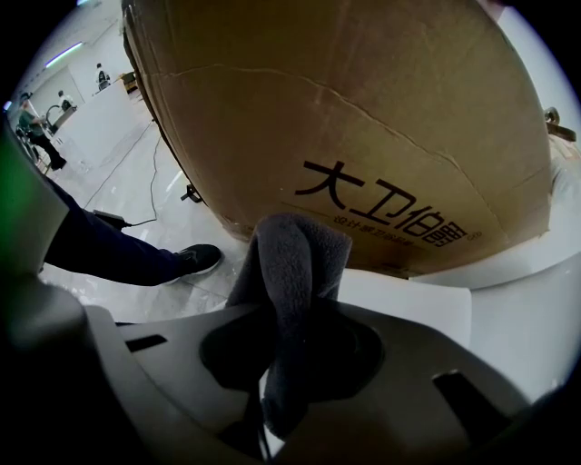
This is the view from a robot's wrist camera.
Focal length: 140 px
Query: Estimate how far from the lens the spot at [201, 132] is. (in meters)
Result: 0.130
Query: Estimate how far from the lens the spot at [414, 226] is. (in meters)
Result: 0.190
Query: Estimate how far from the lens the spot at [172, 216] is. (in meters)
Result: 0.530
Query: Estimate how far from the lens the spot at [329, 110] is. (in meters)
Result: 0.093
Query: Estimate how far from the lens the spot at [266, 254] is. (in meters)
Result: 0.096
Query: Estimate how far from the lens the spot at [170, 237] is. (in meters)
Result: 0.496
